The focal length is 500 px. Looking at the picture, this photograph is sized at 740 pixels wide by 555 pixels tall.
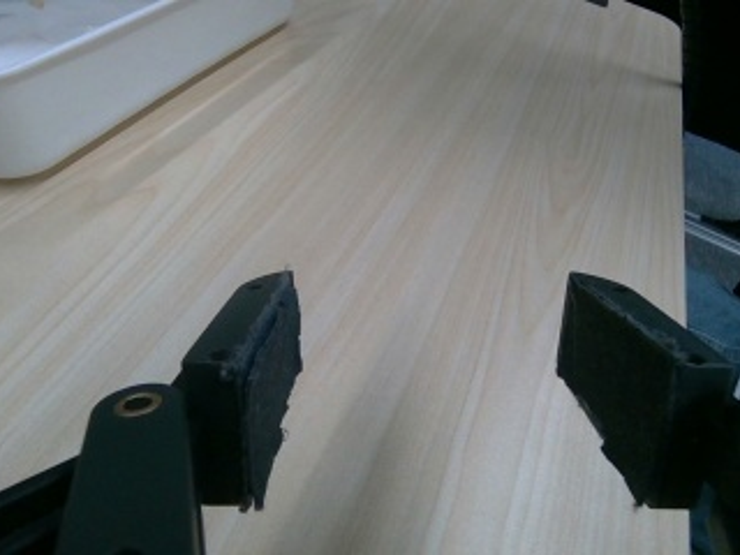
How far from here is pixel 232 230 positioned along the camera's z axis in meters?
0.211

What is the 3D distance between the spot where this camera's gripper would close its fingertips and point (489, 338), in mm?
95

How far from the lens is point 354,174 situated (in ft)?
0.807

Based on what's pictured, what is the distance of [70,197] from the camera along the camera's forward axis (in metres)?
0.205

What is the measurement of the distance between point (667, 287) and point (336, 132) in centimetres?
18.2

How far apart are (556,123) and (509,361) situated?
18.3 cm

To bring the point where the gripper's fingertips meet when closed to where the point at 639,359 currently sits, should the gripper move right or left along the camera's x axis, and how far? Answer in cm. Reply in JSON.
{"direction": "right", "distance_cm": 2.8}

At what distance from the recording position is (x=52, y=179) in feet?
0.688

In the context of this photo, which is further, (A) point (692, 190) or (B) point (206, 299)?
(A) point (692, 190)

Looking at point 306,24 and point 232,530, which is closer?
point 232,530

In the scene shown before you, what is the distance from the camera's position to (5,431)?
0.489 ft

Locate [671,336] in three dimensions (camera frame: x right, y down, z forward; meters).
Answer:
(0.046, 0.009, 0.074)

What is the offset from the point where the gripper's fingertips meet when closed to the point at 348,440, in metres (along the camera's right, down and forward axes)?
(-0.020, 0.046, 0.052)

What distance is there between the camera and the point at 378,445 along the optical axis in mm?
166

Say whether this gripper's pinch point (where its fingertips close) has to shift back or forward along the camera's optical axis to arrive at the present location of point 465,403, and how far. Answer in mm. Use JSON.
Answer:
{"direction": "forward", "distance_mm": 68}

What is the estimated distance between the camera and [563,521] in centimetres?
16.0

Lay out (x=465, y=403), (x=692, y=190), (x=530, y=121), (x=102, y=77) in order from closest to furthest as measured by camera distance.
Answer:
1. (x=465, y=403)
2. (x=102, y=77)
3. (x=530, y=121)
4. (x=692, y=190)

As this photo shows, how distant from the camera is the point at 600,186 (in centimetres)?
27.8

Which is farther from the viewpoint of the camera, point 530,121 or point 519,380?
point 530,121

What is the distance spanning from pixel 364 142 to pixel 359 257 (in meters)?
0.080

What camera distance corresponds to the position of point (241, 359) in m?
0.072

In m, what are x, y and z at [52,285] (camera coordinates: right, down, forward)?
(-0.112, 0.003, 0.180)

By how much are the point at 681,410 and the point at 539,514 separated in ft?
0.358

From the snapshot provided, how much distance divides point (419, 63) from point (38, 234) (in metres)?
0.240

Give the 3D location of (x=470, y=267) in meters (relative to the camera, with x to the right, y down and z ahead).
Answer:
(0.045, -0.005, 0.223)

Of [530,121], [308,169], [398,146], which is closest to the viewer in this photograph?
[308,169]
